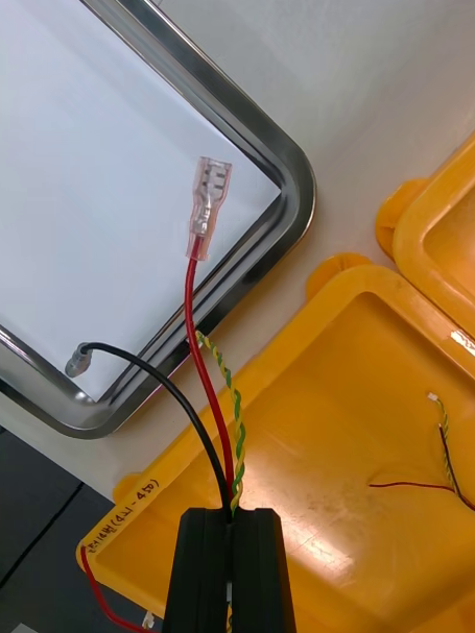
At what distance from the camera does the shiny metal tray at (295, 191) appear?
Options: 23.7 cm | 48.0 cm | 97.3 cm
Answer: 23.7 cm
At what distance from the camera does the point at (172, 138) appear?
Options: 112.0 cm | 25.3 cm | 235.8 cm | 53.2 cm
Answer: 25.3 cm
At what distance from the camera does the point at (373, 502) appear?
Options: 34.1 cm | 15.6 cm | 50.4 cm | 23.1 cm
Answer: 34.1 cm
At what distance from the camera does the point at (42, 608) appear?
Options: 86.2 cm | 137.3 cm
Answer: 137.3 cm
